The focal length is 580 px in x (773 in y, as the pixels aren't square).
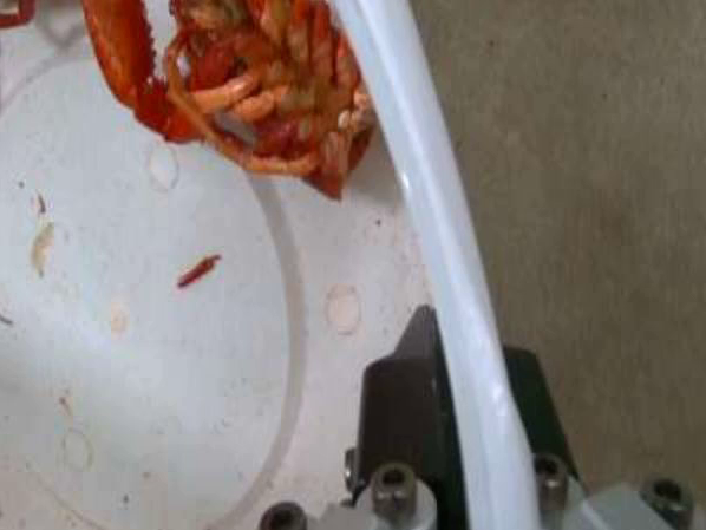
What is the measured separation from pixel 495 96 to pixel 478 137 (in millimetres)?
39

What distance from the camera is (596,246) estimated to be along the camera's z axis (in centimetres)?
63.0

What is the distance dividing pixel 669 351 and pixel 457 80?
329 millimetres

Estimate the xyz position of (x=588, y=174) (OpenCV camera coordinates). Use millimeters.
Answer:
(262, -76, 627)

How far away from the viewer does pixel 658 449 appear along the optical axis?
2.066 ft

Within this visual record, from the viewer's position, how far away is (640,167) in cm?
61.3

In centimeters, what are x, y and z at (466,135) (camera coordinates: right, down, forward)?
(13.1, -11.1, 65.9)

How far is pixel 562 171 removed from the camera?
0.635 m

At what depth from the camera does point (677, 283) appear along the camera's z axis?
61.2 centimetres

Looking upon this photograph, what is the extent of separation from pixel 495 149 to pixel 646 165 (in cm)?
16.3

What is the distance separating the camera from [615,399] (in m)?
0.634

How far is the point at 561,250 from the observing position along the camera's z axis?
639 millimetres

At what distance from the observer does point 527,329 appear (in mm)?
650

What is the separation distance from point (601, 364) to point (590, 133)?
193mm

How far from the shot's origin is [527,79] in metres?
0.640

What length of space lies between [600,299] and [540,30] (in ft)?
0.769

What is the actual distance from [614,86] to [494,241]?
0.180 metres

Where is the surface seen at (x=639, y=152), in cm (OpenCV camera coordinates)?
(31.2, -9.2, 61.2)
